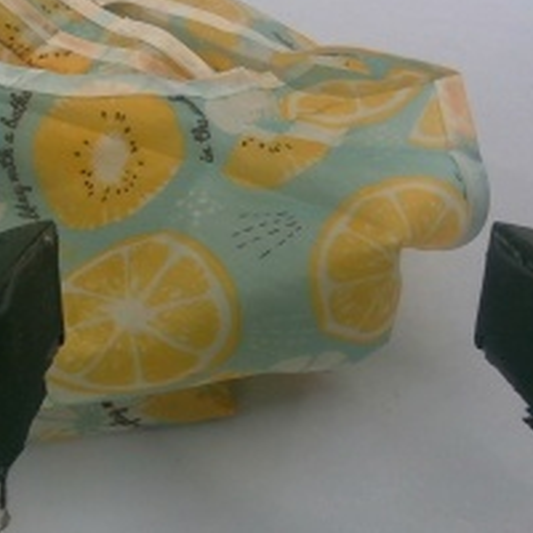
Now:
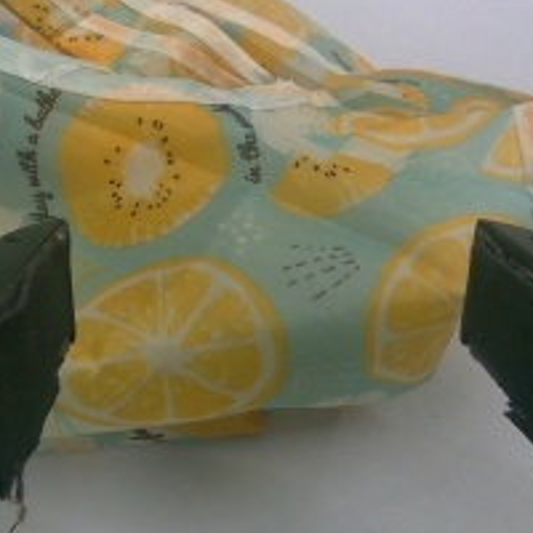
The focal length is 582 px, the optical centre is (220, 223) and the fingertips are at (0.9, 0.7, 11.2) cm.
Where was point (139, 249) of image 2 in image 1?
[109, 229]
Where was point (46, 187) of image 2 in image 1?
[25, 181]
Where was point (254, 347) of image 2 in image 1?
[209, 303]
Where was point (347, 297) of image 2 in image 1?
[291, 254]
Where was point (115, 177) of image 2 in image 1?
[86, 167]
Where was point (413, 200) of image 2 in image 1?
[349, 169]
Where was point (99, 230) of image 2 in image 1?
[75, 215]
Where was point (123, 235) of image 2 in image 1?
[96, 218]
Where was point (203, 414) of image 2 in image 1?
[171, 377]
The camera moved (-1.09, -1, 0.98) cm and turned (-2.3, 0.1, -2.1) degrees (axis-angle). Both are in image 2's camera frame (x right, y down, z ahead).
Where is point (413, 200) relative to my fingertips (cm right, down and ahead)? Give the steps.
Match in image 1: (349, 169)
Lens distortion: small
Without the rotation = (349, 169) rotated by (2.3, -0.1, 2.1) degrees = (351, 150)
Disparity in x = 351 - 413 = -62 px
Pixels from centre = 351 - 220 = 131 px
Depth = (focal length * move right - pixels from centre * move ahead) / disparity = (582 * (-1.09) - 131 * 0.98) / (-62) = (-634.38 - 128.38) / (-62) = -762.76 / (-62) = 12.3 cm
Right of the camera = (x - centre x) * depth / focal length = (413 - 220) * 12.3 / 582 = 4.1 cm
Down from the camera = (y - centre y) * depth / focal length = (200 - 223) * 12.3 / 582 = -0.5 cm
From the fingertips = (right, down, depth) - fingertips = (4.1, -0.5, 12.3) - (0.9, 0.7, 11.2) = (3.2, -1.2, 1.1) cm
Would the fingertips close on that exact spot? maybe
